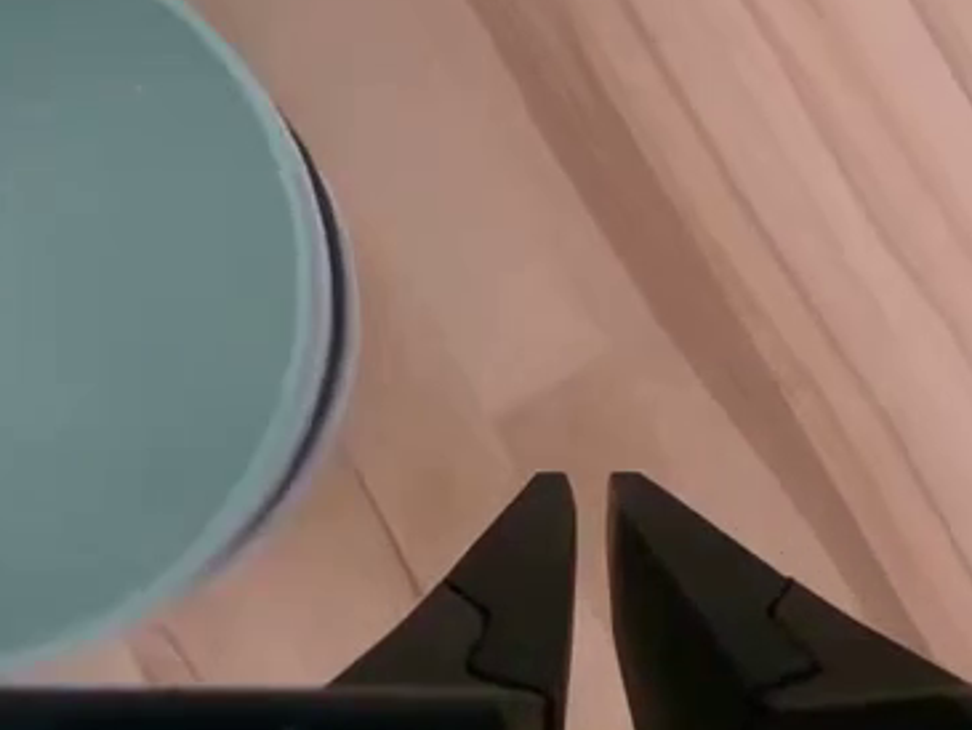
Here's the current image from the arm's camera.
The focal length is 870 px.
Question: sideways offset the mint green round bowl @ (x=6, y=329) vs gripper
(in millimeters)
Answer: 118 mm to the left

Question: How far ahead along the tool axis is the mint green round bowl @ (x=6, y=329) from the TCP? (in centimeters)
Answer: 7.4 cm

